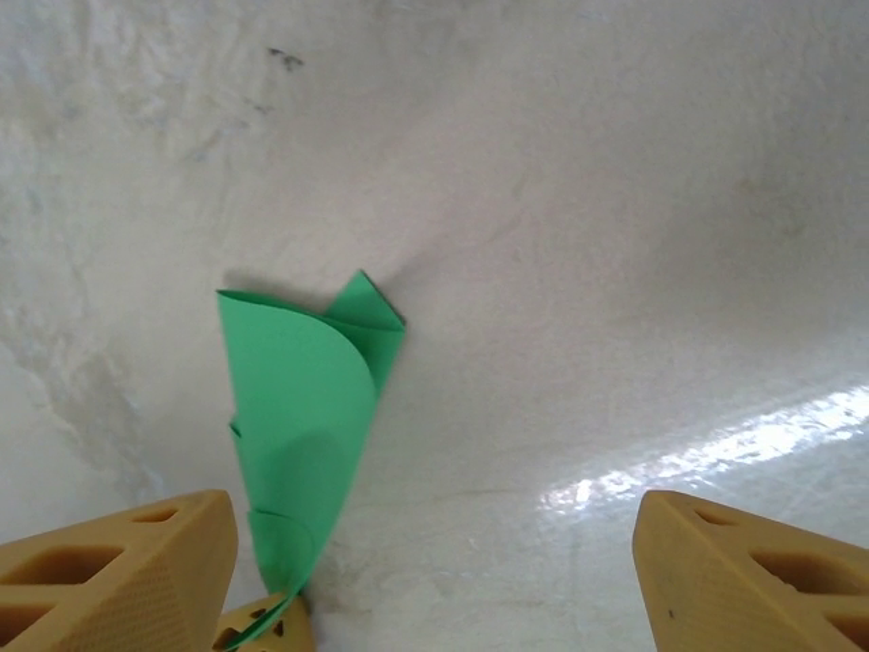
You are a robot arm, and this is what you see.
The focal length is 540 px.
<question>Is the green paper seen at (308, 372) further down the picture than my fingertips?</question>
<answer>no</answer>
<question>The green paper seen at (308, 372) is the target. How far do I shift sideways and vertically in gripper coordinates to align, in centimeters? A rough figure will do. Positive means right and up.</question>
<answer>(-4, -3)</answer>
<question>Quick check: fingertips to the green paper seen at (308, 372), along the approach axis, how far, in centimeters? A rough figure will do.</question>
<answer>9</answer>
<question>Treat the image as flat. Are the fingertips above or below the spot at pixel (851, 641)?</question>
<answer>above</answer>
